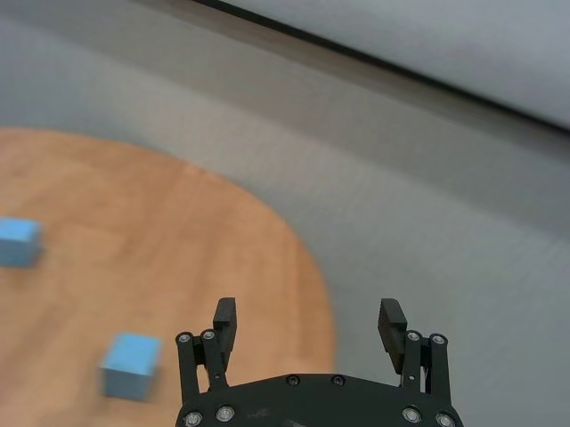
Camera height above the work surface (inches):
10.0
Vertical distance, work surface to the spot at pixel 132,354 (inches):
1.2
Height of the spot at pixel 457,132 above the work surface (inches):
7.4
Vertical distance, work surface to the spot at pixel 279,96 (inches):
6.0
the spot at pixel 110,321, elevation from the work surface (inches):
0.0
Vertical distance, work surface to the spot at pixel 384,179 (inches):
3.6
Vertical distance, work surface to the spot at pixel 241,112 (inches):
4.4
